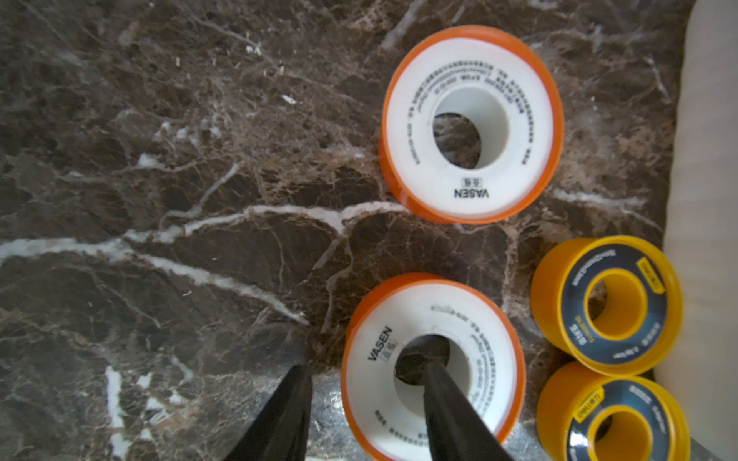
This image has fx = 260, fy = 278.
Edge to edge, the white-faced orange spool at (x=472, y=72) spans 72mm.
